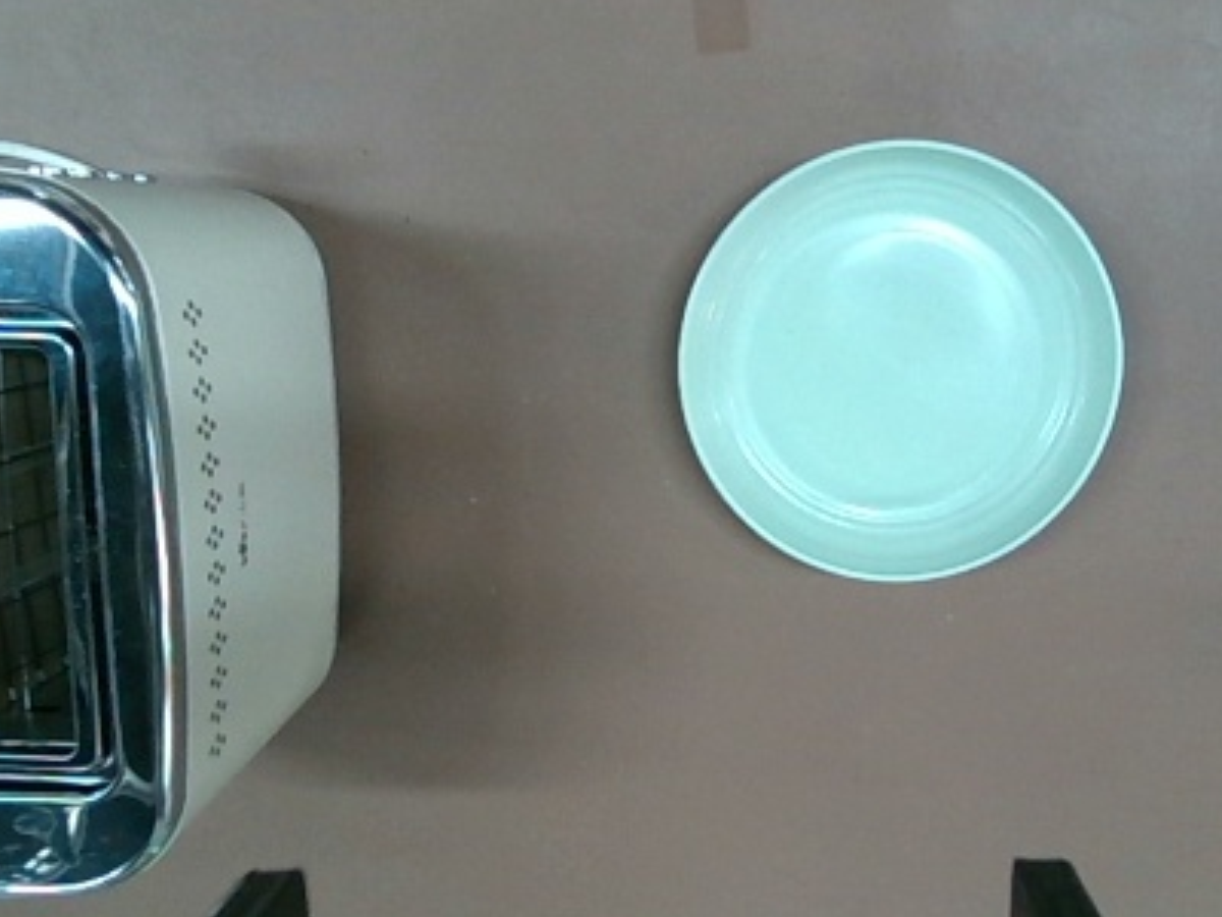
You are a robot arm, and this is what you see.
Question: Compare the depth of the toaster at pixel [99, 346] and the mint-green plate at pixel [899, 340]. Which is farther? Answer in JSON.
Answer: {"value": "mint-green plate"}

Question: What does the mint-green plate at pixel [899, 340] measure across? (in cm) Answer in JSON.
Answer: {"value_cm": 20.0}

